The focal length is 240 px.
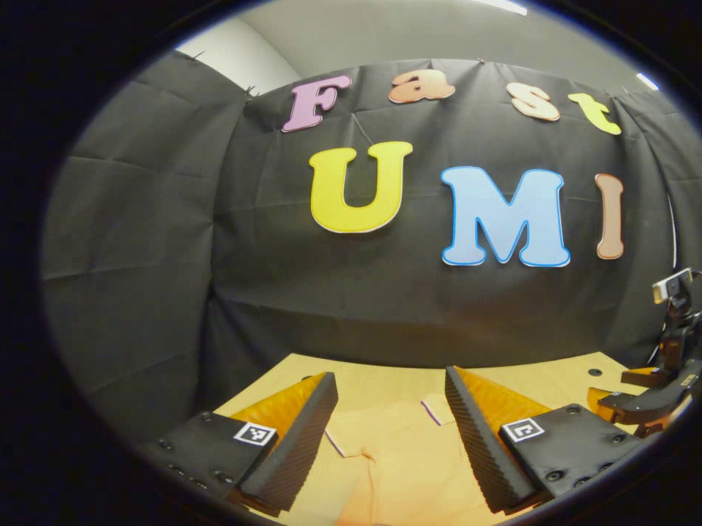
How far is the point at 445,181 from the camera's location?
597mm

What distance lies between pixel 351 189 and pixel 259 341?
71.0 centimetres

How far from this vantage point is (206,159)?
0.900 meters

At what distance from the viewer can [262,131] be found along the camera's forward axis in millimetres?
869

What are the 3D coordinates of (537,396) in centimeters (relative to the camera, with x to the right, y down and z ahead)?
(45.5, 39.2, 35.9)

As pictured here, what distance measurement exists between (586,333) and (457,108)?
0.996 metres

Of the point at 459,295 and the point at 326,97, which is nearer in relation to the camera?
the point at 459,295

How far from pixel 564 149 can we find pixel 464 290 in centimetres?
69.6

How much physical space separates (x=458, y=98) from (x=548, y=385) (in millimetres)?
1084

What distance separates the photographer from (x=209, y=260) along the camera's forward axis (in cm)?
95.4

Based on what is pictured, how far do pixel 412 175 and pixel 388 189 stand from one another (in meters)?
0.087

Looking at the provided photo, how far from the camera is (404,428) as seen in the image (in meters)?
0.365

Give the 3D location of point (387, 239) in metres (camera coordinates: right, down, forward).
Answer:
(0.105, -0.076, 0.668)

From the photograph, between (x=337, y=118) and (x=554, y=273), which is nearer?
(x=554, y=273)

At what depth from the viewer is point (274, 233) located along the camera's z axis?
31.17 inches

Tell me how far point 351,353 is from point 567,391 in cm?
67.7

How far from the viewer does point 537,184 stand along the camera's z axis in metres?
0.504

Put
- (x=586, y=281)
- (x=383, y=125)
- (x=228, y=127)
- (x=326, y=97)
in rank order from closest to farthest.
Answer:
1. (x=586, y=281)
2. (x=383, y=125)
3. (x=326, y=97)
4. (x=228, y=127)

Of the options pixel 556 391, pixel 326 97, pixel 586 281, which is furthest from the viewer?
pixel 326 97

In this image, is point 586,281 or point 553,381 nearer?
point 553,381

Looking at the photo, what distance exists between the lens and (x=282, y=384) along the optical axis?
0.558 m

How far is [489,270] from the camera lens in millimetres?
570

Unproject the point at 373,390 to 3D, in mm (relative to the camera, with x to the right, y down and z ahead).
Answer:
(45, 384, 540)
